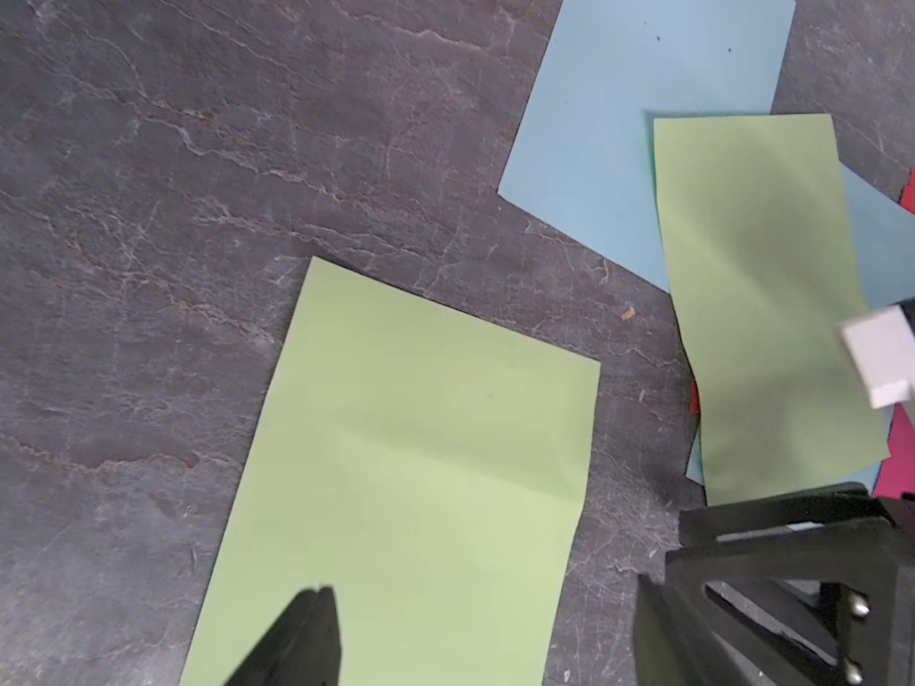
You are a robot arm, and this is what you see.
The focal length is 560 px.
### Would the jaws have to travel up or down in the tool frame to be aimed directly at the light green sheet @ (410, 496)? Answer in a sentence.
For pointing at the light green sheet @ (410, 496), the required vertical shift in the gripper's frame is down.

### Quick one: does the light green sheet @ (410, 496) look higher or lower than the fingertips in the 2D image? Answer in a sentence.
The light green sheet @ (410, 496) is higher in the 2D image.

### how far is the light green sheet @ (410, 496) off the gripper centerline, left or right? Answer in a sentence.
For the fingers to line up with the light green sheet @ (410, 496), the hand should shift 2.7 cm to the left.

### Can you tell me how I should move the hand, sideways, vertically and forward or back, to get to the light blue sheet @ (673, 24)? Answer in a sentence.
Seen from the gripper's frame, the fingertips reach the light blue sheet @ (673, 24) by moving 11.0 cm to the right, 7.9 cm up and 28.6 cm forward.

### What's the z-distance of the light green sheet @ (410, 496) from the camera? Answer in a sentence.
The distance from the camera to the light green sheet @ (410, 496) comes out to 23.0 cm.

